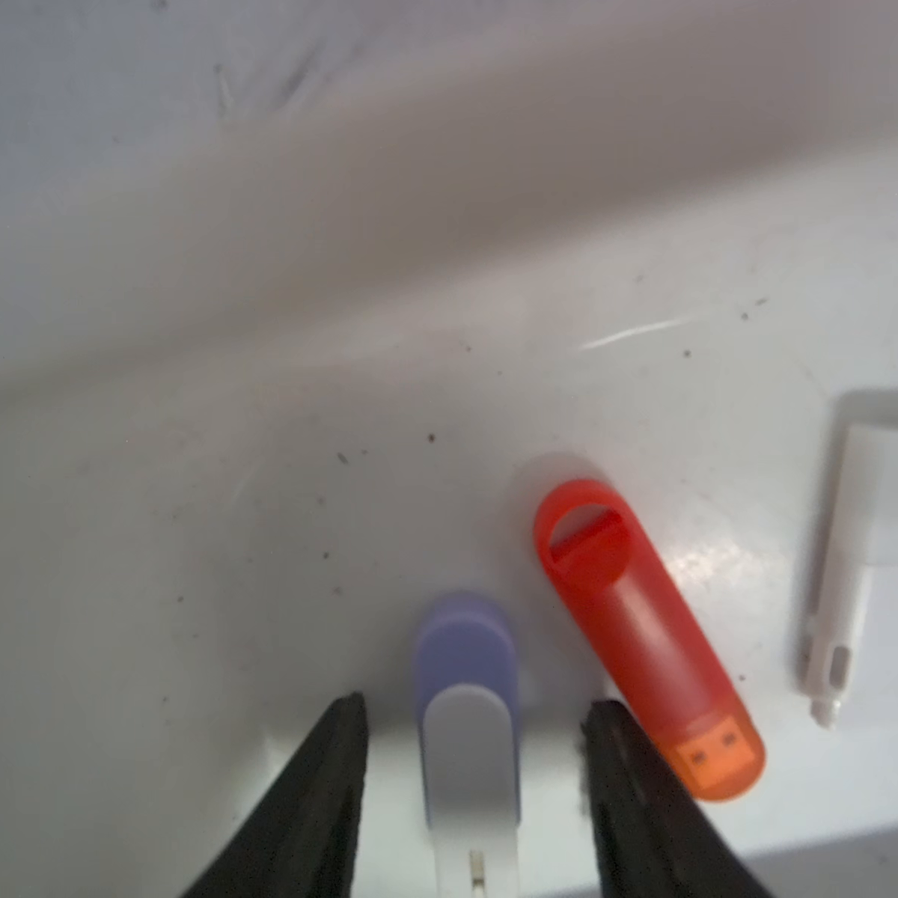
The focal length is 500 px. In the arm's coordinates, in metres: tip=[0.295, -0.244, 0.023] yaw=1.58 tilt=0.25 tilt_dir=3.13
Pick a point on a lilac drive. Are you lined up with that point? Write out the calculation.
Lilac drive: pixel (467, 762)
Spot straight below the gripper: (487, 727)
Offset right in the image ≈ -0.003 m
Offset up in the image ≈ 0.005 m (as if seen from straight overhead; perspective puts the point's pixel below the landing spot)
Image right, in the arm's axes = (cos(yaw), sin(yaw)) = (cos(1.58), sin(1.58)) = (-0.009, 1.000)
Image up, in the arm's axes = (-sin(yaw), cos(yaw)) = (-1.000, -0.009)
Move = offset right * image right + offset up * image up = -0.003 * (-0.009, 1.000) + 0.005 * (-1.000, -0.009) = (-0.005, -0.003) m
Goal = tip + move = (0.295, -0.244) + (-0.005, -0.003) = (0.290, -0.247) m
Distance to move = sqrt((-0.005)^2 + (-0.003)^2) = 0.006 m
Lined up (within 0.02 m)? 0.006 < 0.02, so yes
